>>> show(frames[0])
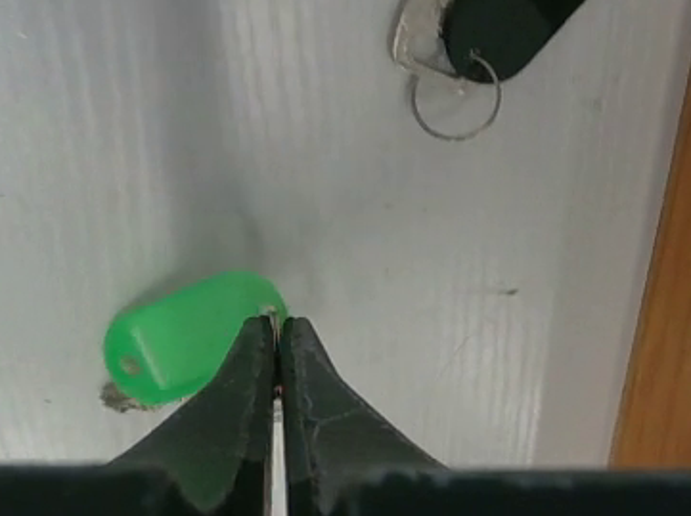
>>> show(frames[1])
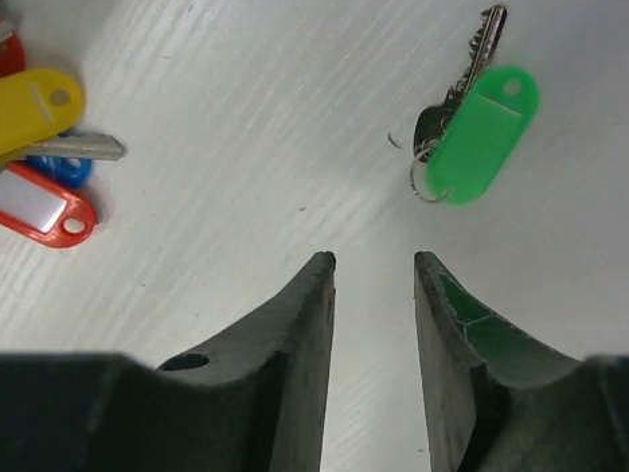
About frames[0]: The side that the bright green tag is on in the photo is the left.
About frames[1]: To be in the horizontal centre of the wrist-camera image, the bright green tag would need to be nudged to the left.
